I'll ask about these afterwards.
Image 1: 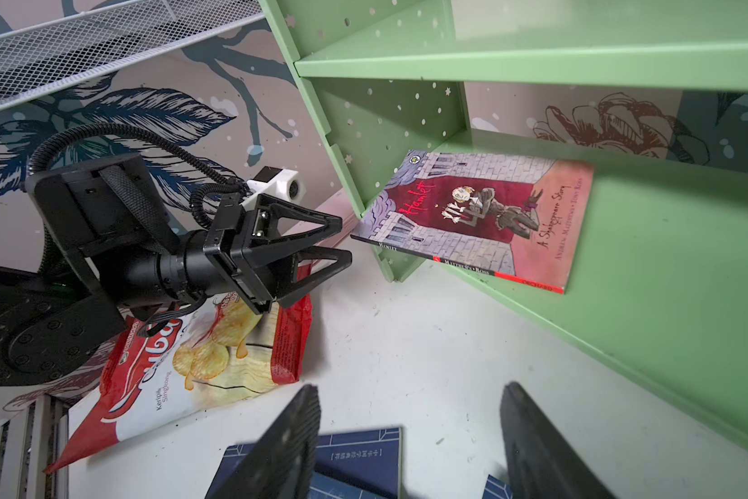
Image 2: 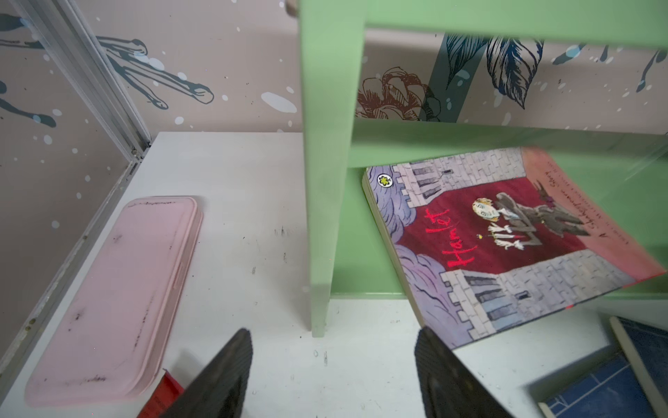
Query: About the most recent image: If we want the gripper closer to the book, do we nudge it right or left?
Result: right
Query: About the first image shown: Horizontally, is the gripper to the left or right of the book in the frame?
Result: left
